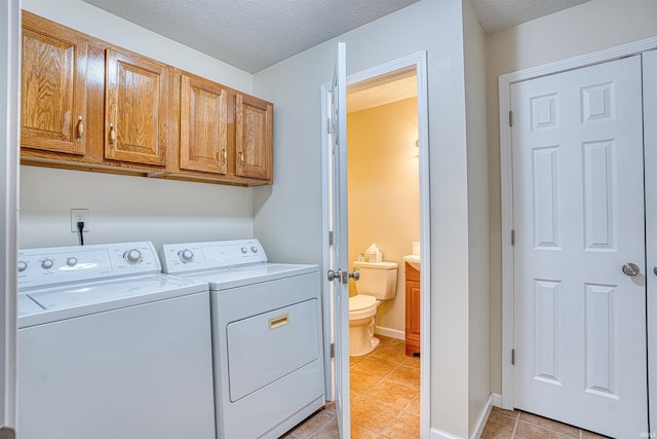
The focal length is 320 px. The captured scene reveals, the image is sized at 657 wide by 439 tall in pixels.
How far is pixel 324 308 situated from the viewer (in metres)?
2.15

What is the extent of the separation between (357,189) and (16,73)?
3.18 metres

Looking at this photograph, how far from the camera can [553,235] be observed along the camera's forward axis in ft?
6.20

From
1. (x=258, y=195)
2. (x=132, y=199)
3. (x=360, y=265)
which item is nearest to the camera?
(x=132, y=199)

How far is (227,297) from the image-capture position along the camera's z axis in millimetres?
1543

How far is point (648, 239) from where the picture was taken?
1.64 m

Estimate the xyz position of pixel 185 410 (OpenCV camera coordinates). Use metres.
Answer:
(-0.62, 0.83, 1.40)

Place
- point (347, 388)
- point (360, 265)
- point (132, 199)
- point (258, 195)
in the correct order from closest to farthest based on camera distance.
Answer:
point (347, 388) → point (132, 199) → point (258, 195) → point (360, 265)

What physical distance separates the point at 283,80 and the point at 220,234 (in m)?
1.24

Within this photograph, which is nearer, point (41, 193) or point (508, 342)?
point (41, 193)

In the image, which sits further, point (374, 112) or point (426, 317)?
point (374, 112)

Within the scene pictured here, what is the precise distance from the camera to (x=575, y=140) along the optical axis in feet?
5.95

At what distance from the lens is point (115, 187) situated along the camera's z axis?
1893 mm

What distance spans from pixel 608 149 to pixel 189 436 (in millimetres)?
2512

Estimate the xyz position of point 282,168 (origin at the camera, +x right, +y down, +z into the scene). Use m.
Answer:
(-0.34, -0.38, 2.40)

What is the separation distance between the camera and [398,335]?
3.28 meters

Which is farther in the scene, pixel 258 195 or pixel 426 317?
pixel 258 195

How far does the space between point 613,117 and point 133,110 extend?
254cm

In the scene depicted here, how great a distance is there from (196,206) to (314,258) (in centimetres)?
92

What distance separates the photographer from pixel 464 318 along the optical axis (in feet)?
5.32

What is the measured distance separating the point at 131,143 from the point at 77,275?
70 centimetres

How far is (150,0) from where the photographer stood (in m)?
1.72

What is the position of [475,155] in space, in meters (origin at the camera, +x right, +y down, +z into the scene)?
(0.82, -0.35, 1.79)
